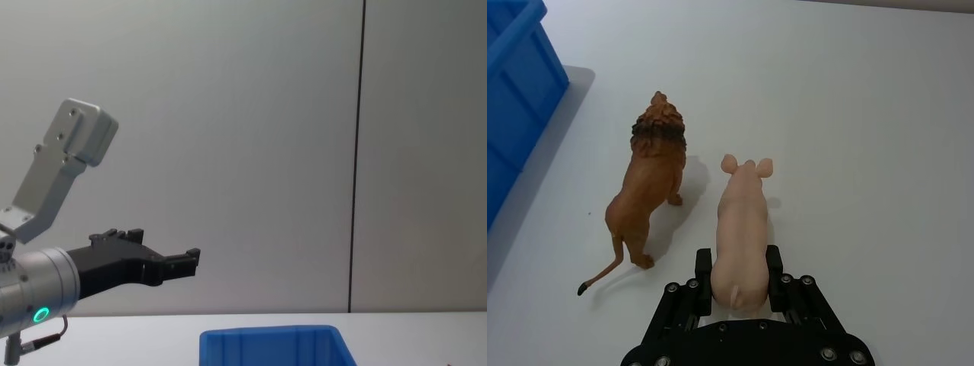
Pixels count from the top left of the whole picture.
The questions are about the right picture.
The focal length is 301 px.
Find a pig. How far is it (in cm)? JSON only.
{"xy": [741, 214], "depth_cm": 16.7}
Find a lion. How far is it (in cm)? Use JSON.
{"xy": [650, 179], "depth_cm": 17.1}
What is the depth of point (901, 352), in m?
0.168
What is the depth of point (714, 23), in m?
0.332
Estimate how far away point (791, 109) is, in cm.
26.7
